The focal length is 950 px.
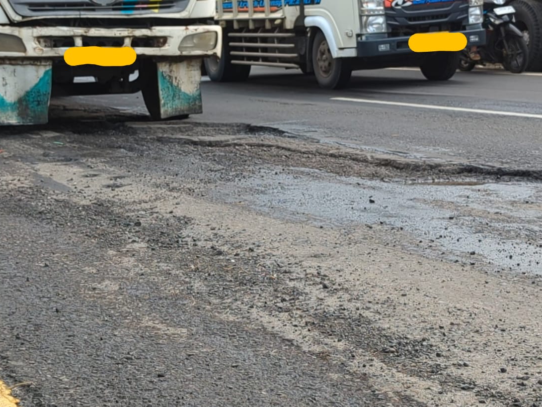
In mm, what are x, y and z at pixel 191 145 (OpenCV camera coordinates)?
(-637, -465, 7532)

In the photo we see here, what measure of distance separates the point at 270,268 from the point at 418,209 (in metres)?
1.30

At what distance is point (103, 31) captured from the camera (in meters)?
8.02

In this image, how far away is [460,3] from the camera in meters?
12.0

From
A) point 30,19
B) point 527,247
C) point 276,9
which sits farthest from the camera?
point 276,9

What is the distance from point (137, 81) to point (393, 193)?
15.0 feet

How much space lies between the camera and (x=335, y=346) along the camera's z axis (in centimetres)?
305

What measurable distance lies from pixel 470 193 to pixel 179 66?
4041 millimetres

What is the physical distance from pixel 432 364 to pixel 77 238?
7.11 feet

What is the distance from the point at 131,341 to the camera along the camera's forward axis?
316cm

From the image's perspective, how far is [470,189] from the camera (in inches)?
216

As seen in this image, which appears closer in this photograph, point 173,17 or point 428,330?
point 428,330

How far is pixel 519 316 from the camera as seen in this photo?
3.28 m

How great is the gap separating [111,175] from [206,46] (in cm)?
270

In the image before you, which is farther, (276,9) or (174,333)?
(276,9)

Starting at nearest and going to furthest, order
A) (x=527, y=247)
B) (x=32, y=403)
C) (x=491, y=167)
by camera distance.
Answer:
(x=32, y=403) → (x=527, y=247) → (x=491, y=167)

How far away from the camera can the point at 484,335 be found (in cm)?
311

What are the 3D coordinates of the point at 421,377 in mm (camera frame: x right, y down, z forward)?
(445, 513, 2793)

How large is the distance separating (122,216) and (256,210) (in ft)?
2.30

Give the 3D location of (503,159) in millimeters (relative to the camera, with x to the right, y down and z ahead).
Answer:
(1576, -295, 6425)

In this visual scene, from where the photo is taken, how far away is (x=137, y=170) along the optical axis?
6325 mm

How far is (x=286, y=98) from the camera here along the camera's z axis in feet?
38.0
